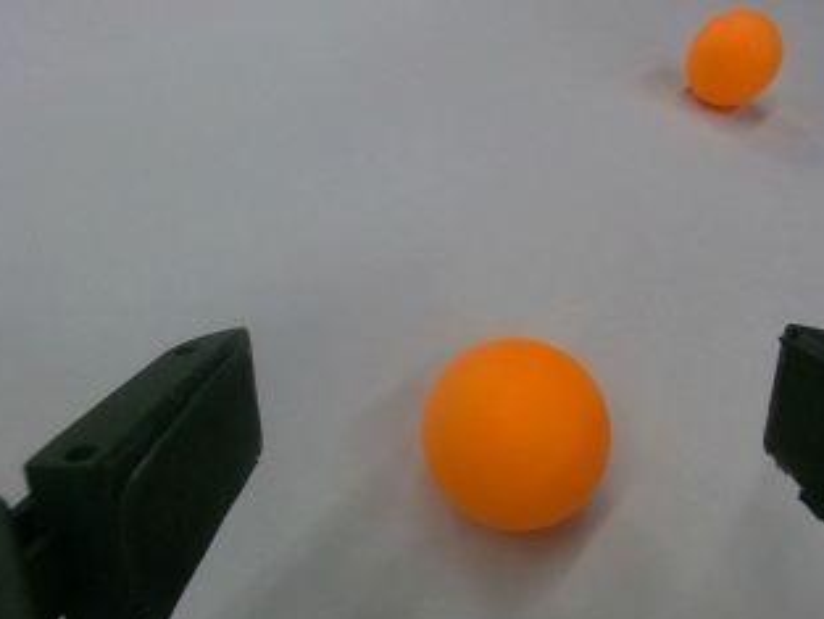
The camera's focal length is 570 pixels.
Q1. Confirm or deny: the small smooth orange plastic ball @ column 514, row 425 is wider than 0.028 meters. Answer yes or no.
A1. yes

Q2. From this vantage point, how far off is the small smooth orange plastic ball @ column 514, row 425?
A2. approx. 108 millimeters

